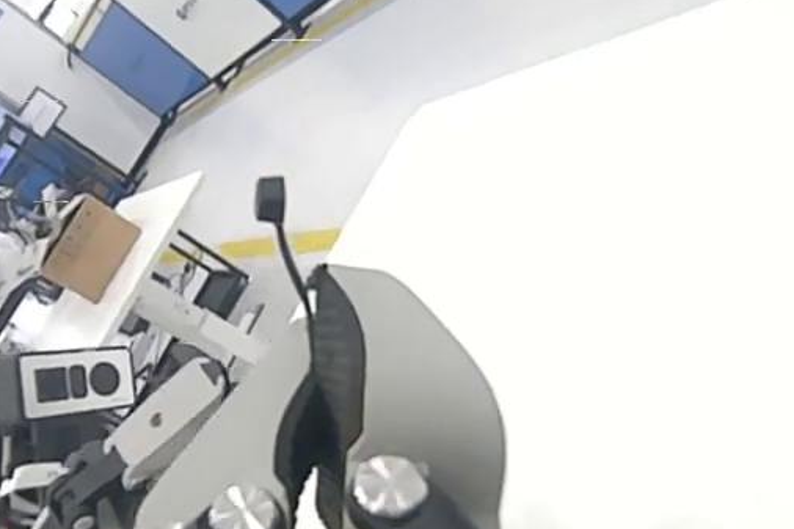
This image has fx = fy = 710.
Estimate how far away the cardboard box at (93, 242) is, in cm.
176.3
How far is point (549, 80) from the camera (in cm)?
60.1
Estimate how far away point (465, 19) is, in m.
2.361
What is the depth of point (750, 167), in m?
0.386
